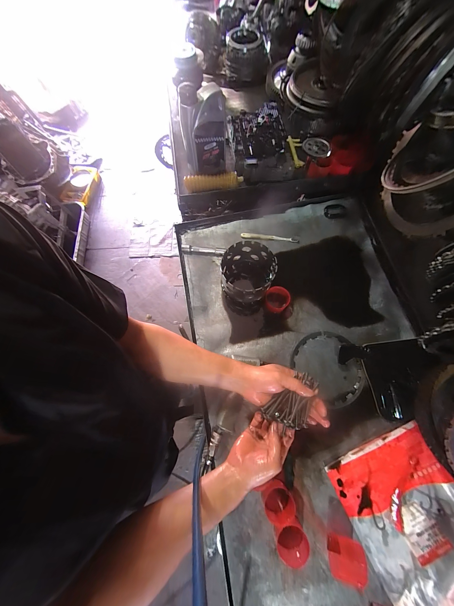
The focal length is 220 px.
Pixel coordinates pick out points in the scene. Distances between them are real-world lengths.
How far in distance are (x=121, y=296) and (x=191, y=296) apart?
0.261m

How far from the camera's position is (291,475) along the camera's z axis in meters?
0.514

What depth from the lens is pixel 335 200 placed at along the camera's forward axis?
27.88 inches

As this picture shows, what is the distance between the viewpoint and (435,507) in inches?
18.80

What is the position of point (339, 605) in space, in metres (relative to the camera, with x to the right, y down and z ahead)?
(0.229, 0.612, 0.437)

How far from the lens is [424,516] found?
1.551 feet

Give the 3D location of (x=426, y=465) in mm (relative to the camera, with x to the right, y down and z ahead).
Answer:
(465, 381, 505)

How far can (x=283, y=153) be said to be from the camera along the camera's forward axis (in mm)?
650

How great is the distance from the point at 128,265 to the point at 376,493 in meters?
1.781

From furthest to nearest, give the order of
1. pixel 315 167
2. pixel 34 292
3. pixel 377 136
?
pixel 315 167
pixel 377 136
pixel 34 292

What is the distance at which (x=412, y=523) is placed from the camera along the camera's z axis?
1.538 feet

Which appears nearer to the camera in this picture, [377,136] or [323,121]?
[377,136]

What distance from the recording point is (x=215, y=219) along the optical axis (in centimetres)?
70.4

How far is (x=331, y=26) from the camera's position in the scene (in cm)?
44.9

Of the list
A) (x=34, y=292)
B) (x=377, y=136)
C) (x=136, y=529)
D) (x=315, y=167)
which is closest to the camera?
(x=34, y=292)

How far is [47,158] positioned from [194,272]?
2106mm

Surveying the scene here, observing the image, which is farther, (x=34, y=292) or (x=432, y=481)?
(x=432, y=481)

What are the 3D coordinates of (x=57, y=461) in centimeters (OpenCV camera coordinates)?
(-15.8, 14.8, 20.1)

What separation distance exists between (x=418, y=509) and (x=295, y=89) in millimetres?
1169

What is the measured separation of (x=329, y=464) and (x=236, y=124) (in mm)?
1011

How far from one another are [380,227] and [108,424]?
0.856 metres

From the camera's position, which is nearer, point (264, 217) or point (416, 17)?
point (416, 17)

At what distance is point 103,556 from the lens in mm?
277
